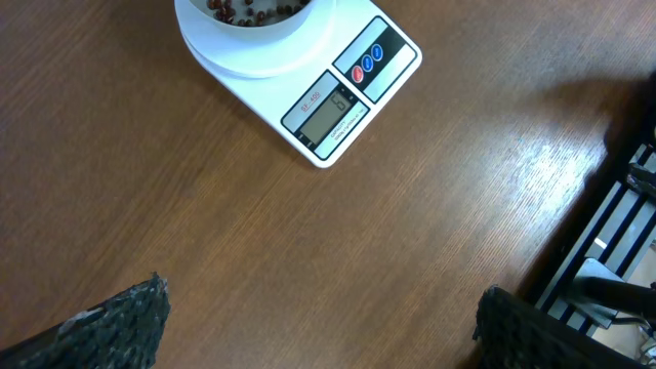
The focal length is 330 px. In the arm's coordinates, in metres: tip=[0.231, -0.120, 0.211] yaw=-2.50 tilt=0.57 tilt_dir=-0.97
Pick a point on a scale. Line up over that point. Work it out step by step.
Scale: pixel (318, 78)
Spot straight below the gripper: (321, 246)
Error right in the picture ≈ -0.004 m
Error up in the picture ≈ 0.155 m
Picture right, in the arm's axes = (cos(yaw), sin(yaw)) = (cos(-2.50), sin(-2.50)) = (-0.801, -0.598)
Picture up, in the arm's axes = (-sin(yaw), cos(yaw)) = (0.598, -0.801)
Move = error right × picture right + error up × picture up = -0.004 × (-0.801, -0.598) + 0.155 × (0.598, -0.801) = (0.096, -0.122) m
Target = tip + move = (0.231, -0.120) + (0.096, -0.122) = (0.327, -0.242) m
Distance to move = √(0.096² + (-0.122)²) = 0.155 m
Lined up to begin with (within 0.02 m)? 0.155 ≥ 0.02, so no
